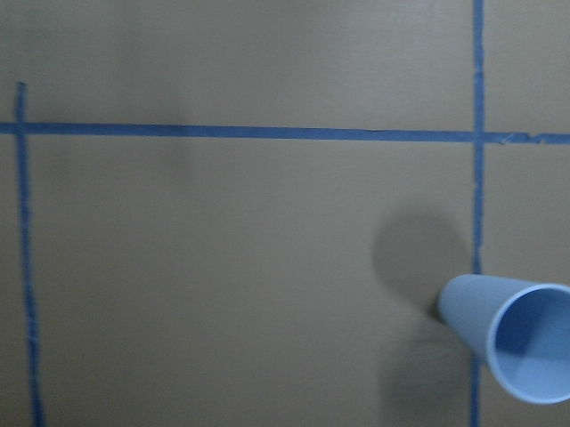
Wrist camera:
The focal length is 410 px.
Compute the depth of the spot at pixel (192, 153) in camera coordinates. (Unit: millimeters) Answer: 363 mm
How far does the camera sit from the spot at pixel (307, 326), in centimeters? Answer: 37.6 cm
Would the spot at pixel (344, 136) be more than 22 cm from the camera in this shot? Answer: yep
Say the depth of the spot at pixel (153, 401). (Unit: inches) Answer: 14.6 in
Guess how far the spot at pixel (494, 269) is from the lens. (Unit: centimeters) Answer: 38.5 cm
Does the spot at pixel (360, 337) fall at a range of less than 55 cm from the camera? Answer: yep
